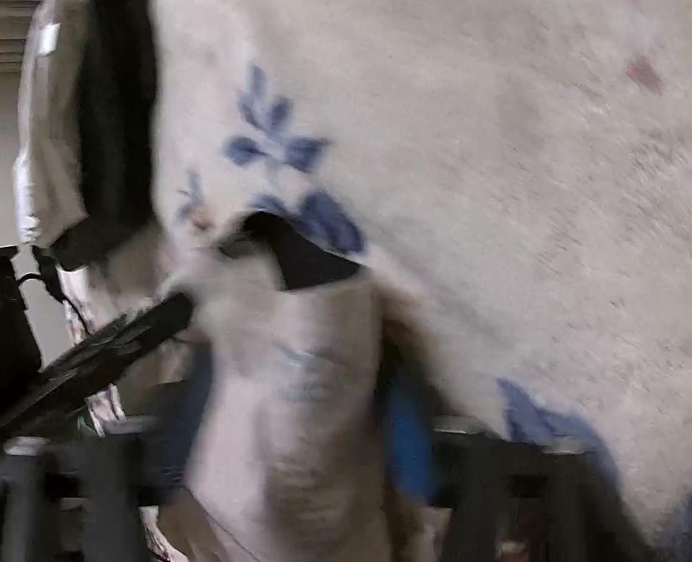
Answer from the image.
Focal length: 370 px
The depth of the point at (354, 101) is 14 cm.
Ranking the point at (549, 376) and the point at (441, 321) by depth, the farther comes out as the point at (441, 321).
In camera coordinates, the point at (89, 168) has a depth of 24 cm.
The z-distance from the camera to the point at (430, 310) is 13 cm.
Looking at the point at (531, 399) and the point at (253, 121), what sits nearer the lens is the point at (531, 399).
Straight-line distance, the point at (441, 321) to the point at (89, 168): 28 cm.
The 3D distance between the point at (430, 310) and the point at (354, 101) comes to 9 cm.
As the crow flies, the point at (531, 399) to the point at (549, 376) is 1 cm.
